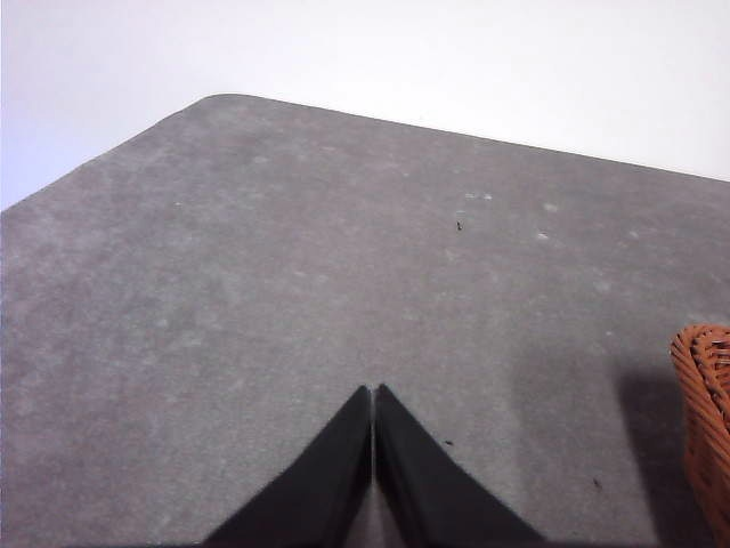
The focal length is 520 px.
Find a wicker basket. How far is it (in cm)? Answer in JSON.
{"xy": [700, 347], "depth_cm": 25.7}
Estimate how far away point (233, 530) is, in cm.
7.0
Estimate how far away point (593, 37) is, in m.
0.647
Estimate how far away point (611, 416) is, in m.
0.305
